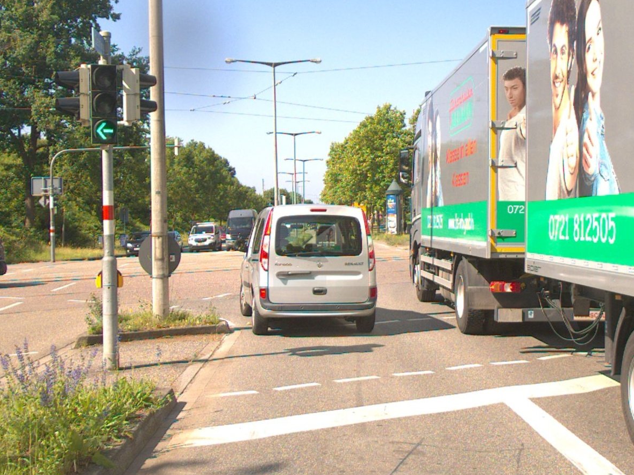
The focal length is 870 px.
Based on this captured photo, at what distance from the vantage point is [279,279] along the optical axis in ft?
38.0

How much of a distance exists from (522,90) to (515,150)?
2.20 feet

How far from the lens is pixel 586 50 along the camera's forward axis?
22.7 ft

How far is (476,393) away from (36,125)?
56.4m

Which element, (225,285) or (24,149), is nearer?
(225,285)

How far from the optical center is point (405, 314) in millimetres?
14780

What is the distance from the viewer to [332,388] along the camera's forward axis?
27.0ft

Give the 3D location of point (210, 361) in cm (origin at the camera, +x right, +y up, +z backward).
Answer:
(-122, -136, -1006)

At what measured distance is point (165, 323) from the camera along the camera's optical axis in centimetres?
1223

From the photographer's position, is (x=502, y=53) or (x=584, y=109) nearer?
(x=584, y=109)

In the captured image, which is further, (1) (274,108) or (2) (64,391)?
(1) (274,108)

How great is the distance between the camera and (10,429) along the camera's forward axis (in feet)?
18.1

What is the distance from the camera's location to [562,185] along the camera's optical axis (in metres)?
7.50

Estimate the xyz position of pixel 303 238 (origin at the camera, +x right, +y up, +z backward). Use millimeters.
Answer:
(-182, -13, -11662)

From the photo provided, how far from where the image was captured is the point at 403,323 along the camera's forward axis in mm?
13547

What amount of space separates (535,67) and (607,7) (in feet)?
12.0

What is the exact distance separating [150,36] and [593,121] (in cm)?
740

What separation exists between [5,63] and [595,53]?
5507 cm

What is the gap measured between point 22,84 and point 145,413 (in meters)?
63.6

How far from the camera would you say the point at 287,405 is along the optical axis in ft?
24.5

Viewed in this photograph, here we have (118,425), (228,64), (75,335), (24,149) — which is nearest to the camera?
(118,425)

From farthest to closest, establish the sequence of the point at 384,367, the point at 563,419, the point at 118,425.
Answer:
the point at 384,367 → the point at 563,419 → the point at 118,425

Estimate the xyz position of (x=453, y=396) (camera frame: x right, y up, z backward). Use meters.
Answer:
(1.22, -1.36, -7.76)
